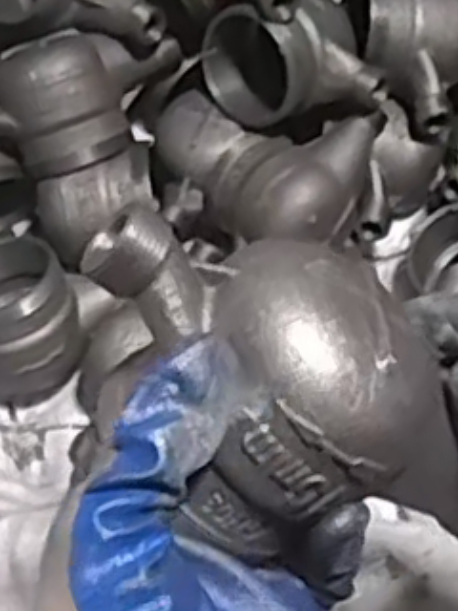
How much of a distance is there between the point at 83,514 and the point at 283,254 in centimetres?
9.1

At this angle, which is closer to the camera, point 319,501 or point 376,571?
point 319,501

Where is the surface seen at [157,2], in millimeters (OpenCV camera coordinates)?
(-48, -204, 747)

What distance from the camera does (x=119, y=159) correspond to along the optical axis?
738 millimetres

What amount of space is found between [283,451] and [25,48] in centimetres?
50.1

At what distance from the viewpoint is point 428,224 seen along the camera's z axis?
73.2cm

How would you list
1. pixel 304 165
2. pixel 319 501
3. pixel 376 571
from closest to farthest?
1. pixel 319 501
2. pixel 376 571
3. pixel 304 165

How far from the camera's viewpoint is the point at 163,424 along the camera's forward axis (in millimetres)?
284

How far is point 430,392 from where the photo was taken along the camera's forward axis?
32.1 centimetres

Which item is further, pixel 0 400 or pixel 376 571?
pixel 0 400

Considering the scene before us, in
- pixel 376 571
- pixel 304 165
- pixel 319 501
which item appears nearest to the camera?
pixel 319 501

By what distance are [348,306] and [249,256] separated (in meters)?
0.032

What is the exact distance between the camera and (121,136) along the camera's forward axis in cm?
75.9

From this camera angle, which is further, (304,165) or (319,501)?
(304,165)

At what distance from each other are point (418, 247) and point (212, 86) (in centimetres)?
17.5

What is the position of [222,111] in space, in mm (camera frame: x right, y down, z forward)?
(-4, -130, 742)

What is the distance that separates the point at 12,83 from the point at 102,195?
0.092m

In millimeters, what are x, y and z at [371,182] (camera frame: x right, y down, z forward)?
(97, -84, 748)

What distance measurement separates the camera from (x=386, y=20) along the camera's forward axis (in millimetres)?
707

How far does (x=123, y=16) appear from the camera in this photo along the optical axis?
0.727 m

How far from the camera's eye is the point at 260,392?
294mm

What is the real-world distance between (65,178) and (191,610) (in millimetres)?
485

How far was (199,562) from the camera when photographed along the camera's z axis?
0.312m
